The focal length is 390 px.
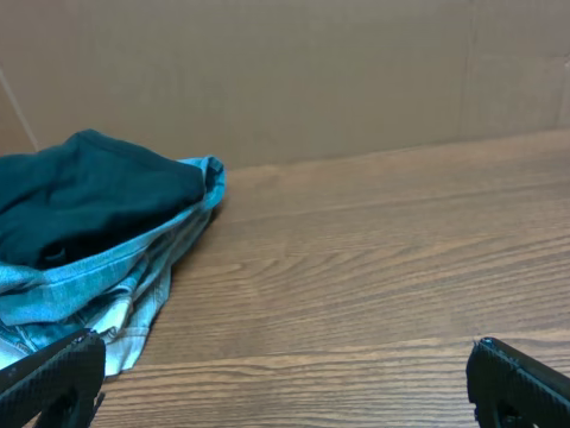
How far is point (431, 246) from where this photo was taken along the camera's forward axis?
386 millimetres

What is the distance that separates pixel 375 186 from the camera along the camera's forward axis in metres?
0.511

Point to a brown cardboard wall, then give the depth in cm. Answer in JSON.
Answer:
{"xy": [264, 71], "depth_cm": 55.3}

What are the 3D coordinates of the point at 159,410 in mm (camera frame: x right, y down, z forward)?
(-90, 141, 275)

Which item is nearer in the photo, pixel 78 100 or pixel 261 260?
pixel 261 260

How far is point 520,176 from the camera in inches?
18.69

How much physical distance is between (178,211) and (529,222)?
356 mm

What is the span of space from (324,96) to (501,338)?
40.4cm

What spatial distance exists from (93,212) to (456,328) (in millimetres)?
304

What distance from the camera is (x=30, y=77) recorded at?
56.1cm

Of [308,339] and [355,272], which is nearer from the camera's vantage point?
[308,339]

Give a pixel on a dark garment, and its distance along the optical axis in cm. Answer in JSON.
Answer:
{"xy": [64, 195], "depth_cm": 33.6}

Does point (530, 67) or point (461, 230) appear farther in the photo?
point (530, 67)

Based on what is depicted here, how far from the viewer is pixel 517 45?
531mm

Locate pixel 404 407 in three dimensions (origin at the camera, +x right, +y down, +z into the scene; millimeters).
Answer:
(78, 126, 249)

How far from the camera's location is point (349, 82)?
0.559 m

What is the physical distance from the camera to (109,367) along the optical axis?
300 millimetres

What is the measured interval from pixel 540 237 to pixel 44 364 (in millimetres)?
421

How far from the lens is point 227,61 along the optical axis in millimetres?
546
